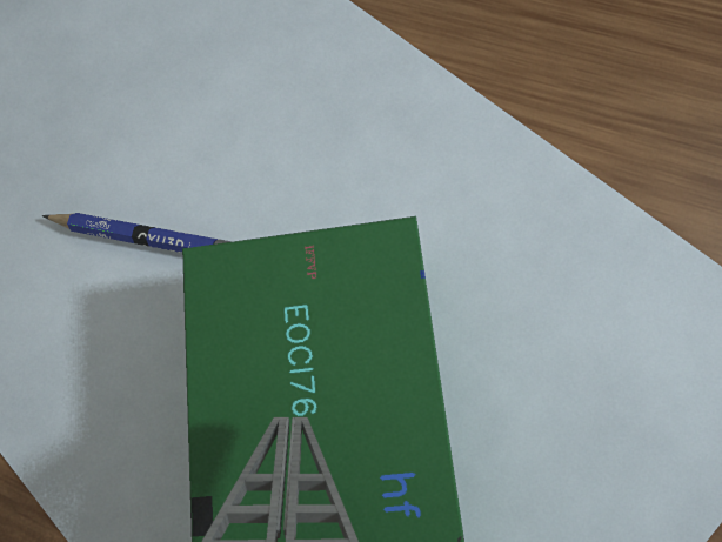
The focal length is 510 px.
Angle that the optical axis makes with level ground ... 77 deg
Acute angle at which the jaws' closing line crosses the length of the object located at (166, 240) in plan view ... 12 deg
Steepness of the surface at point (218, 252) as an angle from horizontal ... 1 deg
